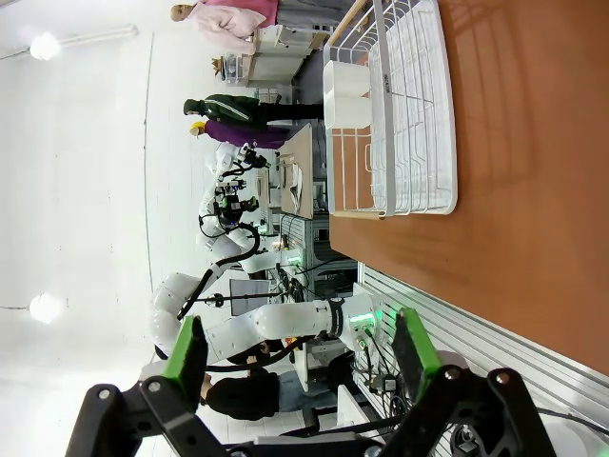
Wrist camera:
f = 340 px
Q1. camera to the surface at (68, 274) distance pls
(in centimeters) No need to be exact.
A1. about 480 cm

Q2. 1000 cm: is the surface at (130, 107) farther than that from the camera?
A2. no

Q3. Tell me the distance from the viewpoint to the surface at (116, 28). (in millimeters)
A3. about 4792 mm

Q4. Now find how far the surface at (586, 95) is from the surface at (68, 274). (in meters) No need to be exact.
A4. about 6.27 m

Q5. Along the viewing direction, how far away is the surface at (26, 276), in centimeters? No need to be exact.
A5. about 451 cm

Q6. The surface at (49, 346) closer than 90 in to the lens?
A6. no

